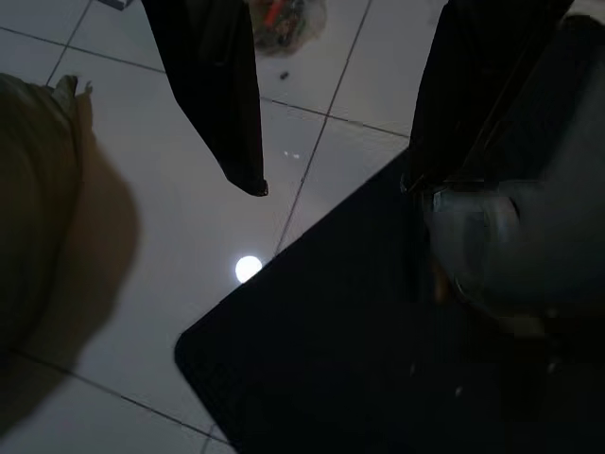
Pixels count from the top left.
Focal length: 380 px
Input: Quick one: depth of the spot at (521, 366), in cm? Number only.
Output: 40.0
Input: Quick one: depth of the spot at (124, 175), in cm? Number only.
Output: 49.7
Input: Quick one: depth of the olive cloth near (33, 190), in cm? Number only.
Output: 40.3
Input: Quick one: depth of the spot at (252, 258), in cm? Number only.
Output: 45.7
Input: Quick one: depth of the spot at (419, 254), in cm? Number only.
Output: 43.5
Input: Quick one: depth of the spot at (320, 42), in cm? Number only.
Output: 53.3
